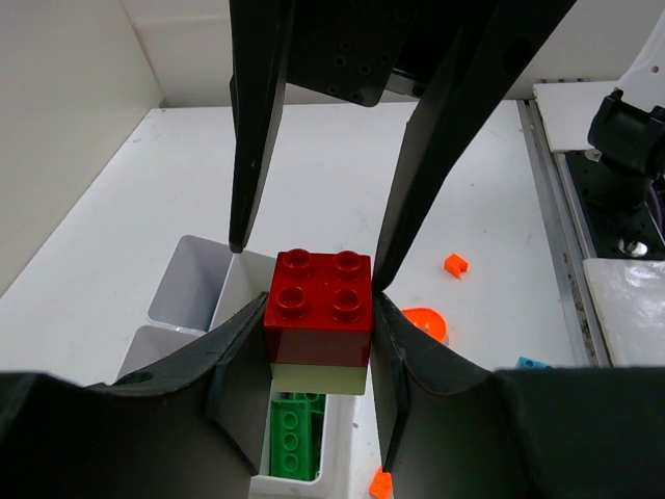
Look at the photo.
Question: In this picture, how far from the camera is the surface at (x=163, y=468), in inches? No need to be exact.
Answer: about 2 in

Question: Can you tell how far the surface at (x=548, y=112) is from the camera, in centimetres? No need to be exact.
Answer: about 65 cm

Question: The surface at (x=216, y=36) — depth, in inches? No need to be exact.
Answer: about 29 in

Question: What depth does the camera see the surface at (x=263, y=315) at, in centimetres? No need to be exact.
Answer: about 12 cm

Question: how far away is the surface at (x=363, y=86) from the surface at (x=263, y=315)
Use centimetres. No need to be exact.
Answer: about 10 cm

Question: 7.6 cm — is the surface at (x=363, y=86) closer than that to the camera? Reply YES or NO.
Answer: NO

